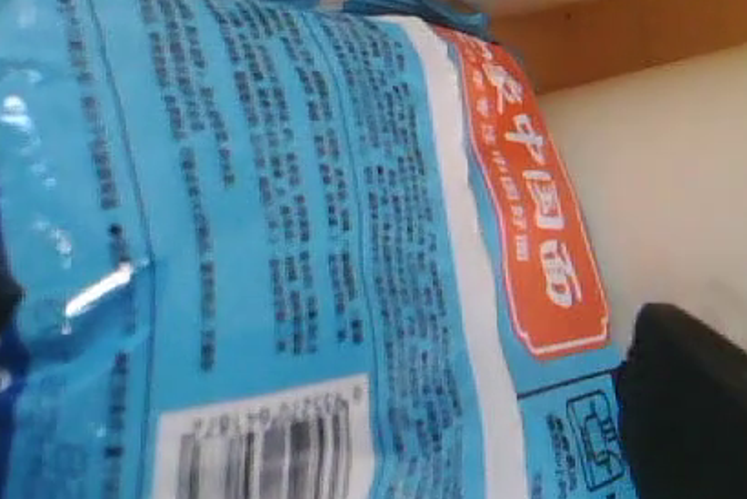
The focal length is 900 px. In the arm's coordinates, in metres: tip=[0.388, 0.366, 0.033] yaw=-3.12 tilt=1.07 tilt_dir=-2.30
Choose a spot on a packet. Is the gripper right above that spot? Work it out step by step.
Packet: at (300, 251)
Spot straight below the gripper: (327, 360)
Offset right in the picture ≈ -0.006 m
Offset up in the picture ≈ 0.014 m
Picture right, in the arm's axes = (cos(yaw), sin(yaw)) = (cos(-3.12), sin(-3.12)) = (-1.000, -0.022)
Picture up, in the arm's axes = (-sin(yaw), cos(yaw)) = (0.022, -1.000)
Move = offset right · picture right + offset up · picture up = -0.006 · (-1.000, -0.022) + 0.014 · (0.022, -1.000) = (0.006, -0.014) m
Goal = tip + move = (0.388, 0.366) + (0.006, -0.014) = (0.394, 0.352) m
Length of the move = √(0.006² + (-0.014)²) = 0.015 m
Lined up (within 0.02 m)? 0.015 < 0.02, so yes
